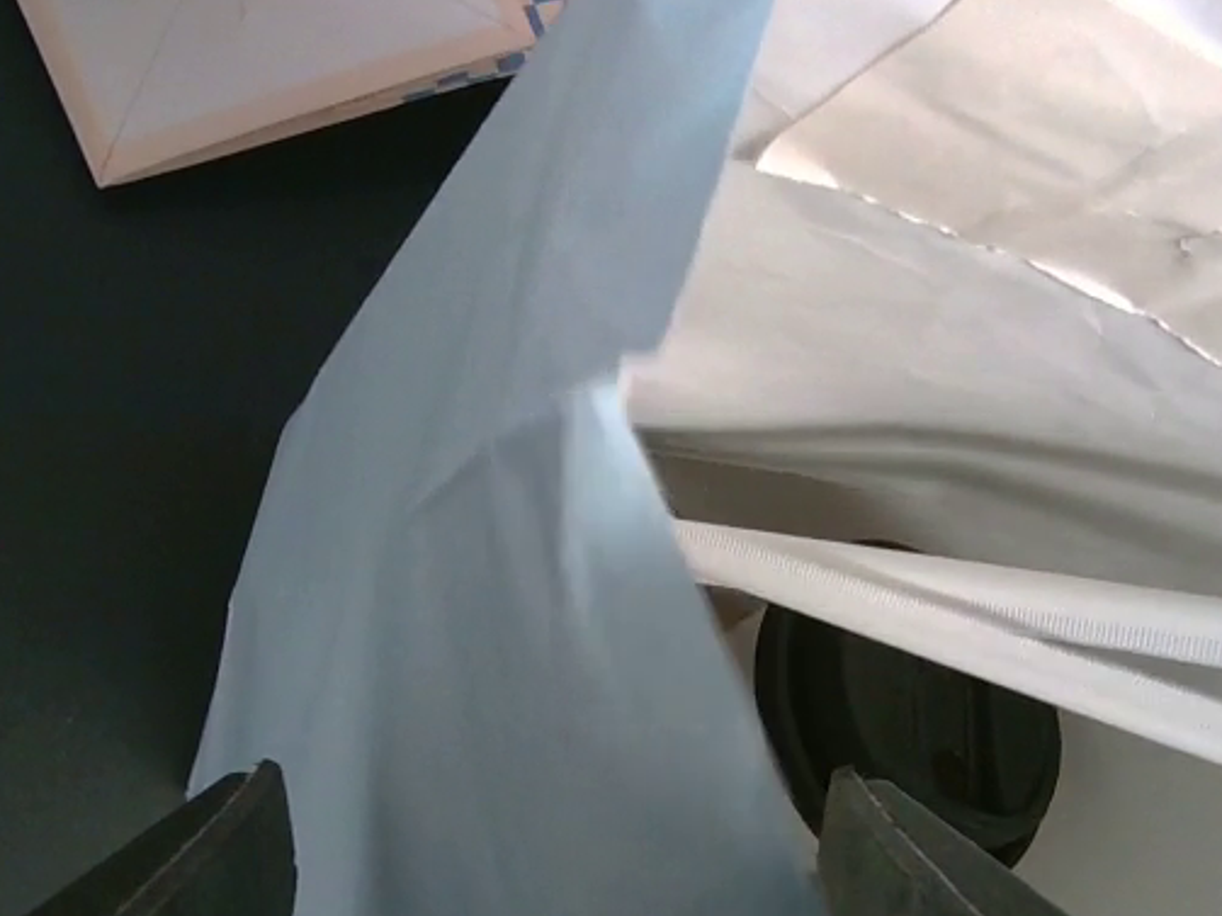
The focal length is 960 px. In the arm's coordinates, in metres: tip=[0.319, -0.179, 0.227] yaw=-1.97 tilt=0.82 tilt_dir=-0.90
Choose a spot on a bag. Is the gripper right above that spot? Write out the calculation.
Bag: pixel (557, 868)
Going straight down, the gripper lands at: (497, 815)
Error right in the picture ~ 0.007 m
Error up in the picture ~ -0.006 m
Picture right, in the arm's axes = (cos(yaw), sin(yaw)) = (cos(-1.97), sin(-1.97)) = (-0.389, -0.921)
Picture up, in the arm's axes = (-sin(yaw), cos(yaw)) = (0.921, -0.389)
Move = error right * picture right + error up * picture up = 0.007 * (-0.389, -0.921) + (-0.006) * (0.921, -0.389) = (-0.008, -0.004) m
New position = tip + move = (0.319, -0.179) + (-0.008, -0.004) = (0.311, -0.183) m
Length of the move = sqrt((-0.008)**2 + (-0.004)**2) = 0.009 m
Lined up (within 0.02 m)? 0.009 < 0.02, so yes
